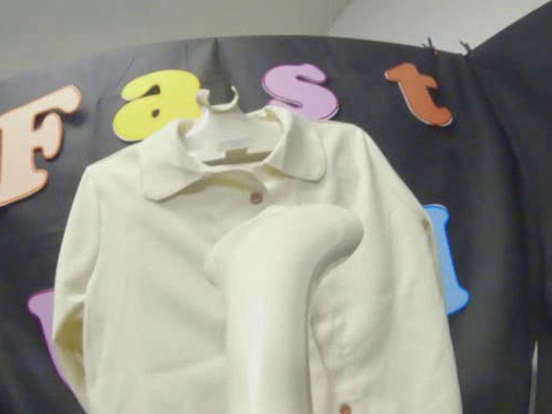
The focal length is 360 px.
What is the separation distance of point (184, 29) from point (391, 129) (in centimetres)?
185.7

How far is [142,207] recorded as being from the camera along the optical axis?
38.2 cm

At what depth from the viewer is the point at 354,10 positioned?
2.13 m

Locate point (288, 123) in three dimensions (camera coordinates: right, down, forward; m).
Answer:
(0.016, -0.127, 0.459)

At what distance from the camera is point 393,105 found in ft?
3.17

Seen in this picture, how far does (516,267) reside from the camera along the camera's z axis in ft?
2.48

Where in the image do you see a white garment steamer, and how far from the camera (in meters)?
(272, 351), 0.116 meters

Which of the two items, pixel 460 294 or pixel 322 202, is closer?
pixel 322 202

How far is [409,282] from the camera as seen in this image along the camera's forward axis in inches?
15.33

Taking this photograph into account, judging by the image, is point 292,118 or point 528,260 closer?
point 292,118

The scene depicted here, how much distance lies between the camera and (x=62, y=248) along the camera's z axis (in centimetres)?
35.6

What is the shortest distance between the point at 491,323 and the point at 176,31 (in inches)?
96.77

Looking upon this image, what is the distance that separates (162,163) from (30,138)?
60.6 centimetres

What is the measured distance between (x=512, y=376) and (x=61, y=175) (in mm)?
1249

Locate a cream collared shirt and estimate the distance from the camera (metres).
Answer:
(156, 298), 0.338 metres

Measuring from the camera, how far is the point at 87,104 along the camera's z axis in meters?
0.81

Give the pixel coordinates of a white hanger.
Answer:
(227, 122)

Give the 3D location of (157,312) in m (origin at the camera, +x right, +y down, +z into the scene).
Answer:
(-0.120, 0.118, 0.331)

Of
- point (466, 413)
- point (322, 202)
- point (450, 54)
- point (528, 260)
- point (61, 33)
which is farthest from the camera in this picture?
point (61, 33)

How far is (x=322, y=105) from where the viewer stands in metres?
0.91
